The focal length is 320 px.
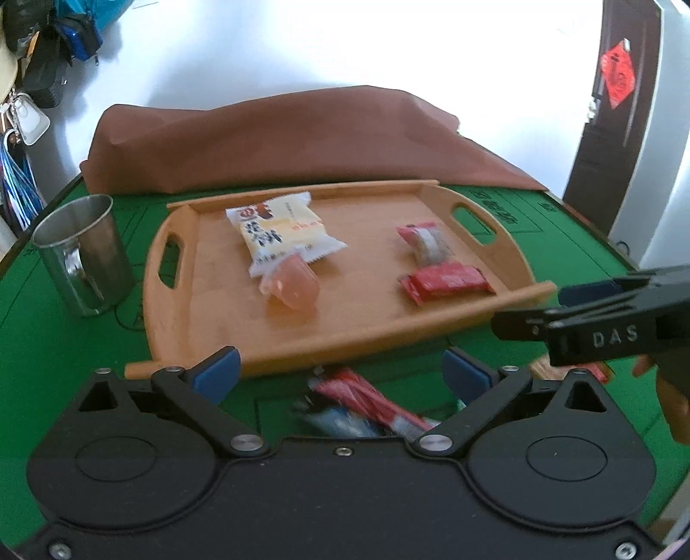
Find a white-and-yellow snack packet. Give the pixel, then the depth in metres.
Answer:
(280, 233), 0.295 metres

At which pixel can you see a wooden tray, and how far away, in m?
(345, 348), 0.216 m

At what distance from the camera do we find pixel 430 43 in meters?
0.782

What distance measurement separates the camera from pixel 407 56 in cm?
80.2

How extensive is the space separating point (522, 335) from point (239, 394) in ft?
0.609

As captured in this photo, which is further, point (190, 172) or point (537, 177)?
point (537, 177)

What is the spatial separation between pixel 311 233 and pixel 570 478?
277 mm

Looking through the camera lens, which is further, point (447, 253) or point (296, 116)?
point (296, 116)

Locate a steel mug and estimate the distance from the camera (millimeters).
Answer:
[82, 254], 199 millimeters

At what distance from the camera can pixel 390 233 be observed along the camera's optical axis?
35.9 cm

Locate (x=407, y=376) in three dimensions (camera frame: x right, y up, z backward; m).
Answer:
(0.047, -0.076, -0.225)

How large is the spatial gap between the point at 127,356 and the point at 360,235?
0.262 metres

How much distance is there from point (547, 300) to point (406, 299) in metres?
0.167

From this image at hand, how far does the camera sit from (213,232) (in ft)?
1.109

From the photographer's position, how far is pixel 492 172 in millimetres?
523

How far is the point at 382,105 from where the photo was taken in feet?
1.831

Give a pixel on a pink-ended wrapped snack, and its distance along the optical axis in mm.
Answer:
(425, 245), 302 mm

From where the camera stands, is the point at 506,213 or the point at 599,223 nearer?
the point at 506,213

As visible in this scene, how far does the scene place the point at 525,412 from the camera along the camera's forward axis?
0.079 metres

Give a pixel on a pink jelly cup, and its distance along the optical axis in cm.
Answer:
(293, 287), 24.5 cm

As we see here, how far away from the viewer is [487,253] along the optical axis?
1.073ft

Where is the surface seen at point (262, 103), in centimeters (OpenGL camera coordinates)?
(-13.0, 27.2, -45.6)

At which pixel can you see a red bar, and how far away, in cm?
(446, 281), 27.1 cm
